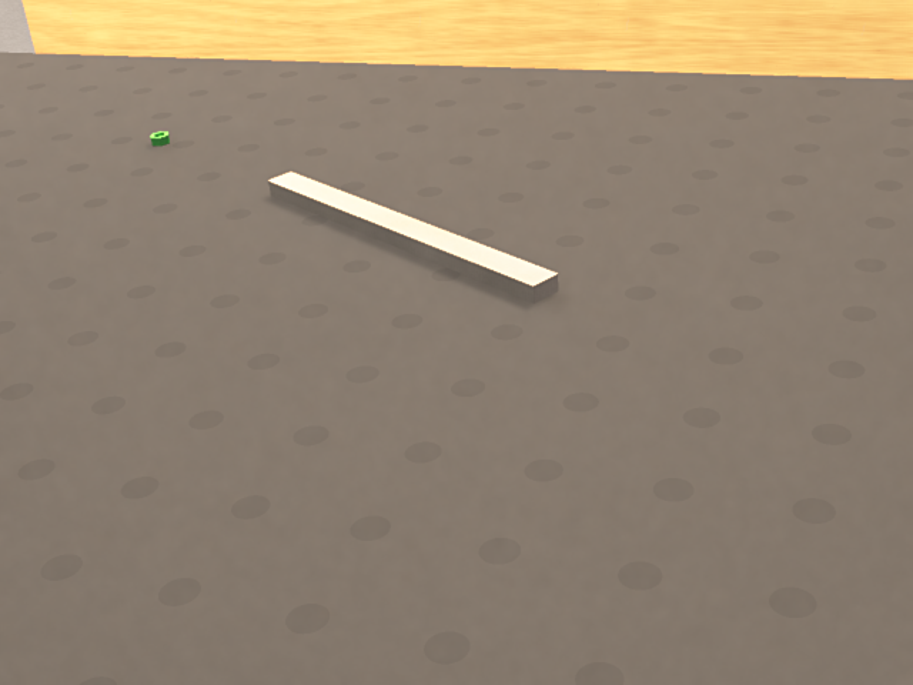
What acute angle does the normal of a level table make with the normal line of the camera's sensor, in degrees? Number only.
61
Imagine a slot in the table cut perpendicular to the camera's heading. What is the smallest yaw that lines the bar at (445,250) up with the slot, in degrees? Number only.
48
